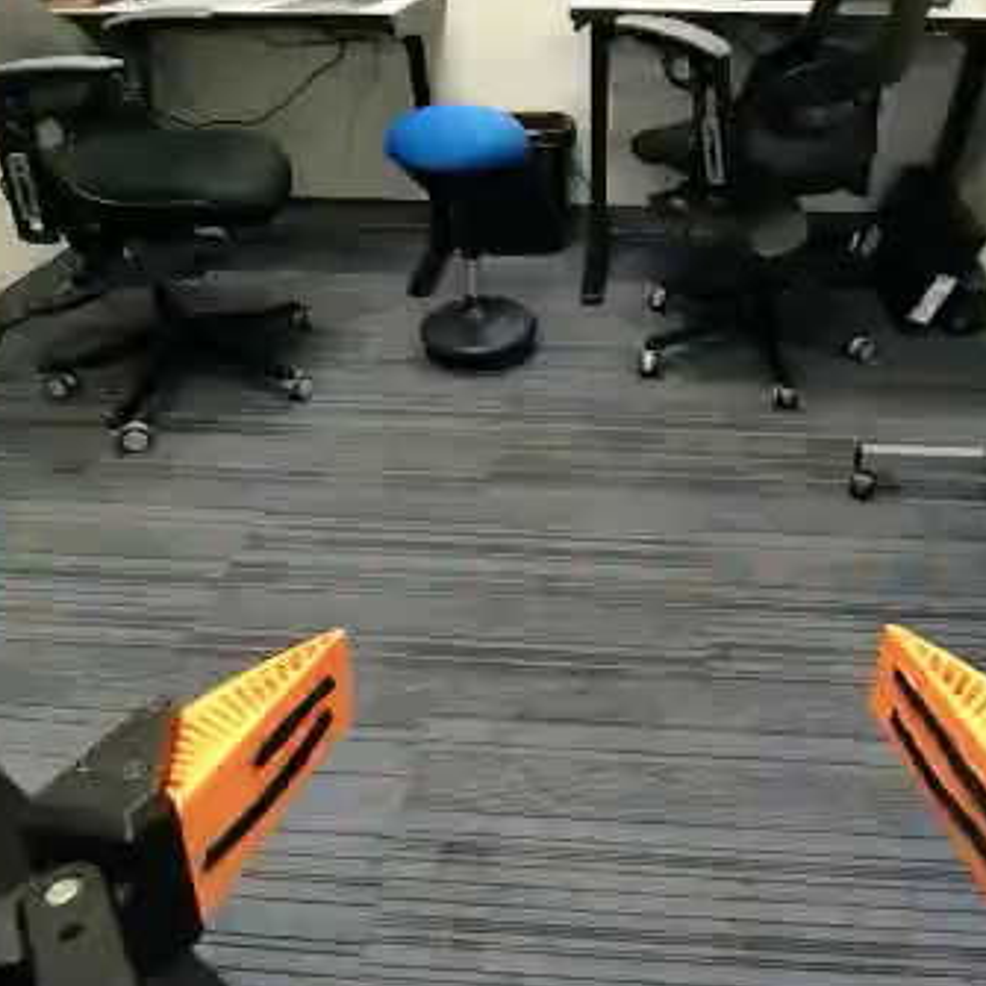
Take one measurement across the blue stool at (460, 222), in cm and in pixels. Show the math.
True span ≈ 62.7 cm
Opposite edges: (455, 106), (468, 370)
Span in pixels = √((468 - 455)² + (370 - 106)²) = 264 px
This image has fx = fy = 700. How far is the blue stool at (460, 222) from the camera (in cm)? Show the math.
Distance from the camera = focal length · true span / span in pixels = 700 · 62.7 / 264 = 166.2 cm
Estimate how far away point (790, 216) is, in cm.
177.9
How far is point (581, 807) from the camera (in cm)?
100.7
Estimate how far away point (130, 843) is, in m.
0.11
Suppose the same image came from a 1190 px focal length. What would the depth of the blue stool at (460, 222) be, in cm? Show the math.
Distance from the camera = focal length · true span / span in pixels = 1190 · 62.7 / 264 = 282.6 cm
